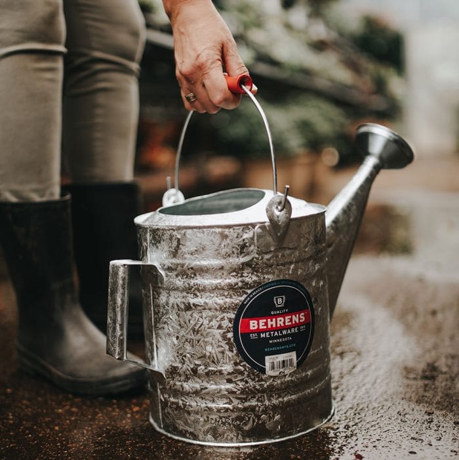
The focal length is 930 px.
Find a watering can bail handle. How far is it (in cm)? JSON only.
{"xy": [235, 88], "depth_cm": 110.9}
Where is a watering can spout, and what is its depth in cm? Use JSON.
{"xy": [357, 198], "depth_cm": 125.5}
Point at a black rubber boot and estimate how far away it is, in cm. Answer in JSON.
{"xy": [105, 245], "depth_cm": 149.0}
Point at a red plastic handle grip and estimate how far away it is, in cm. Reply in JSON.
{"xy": [239, 83], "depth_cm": 110.5}
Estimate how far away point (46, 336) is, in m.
1.313
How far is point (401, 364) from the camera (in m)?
1.338
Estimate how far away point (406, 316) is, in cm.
159.8
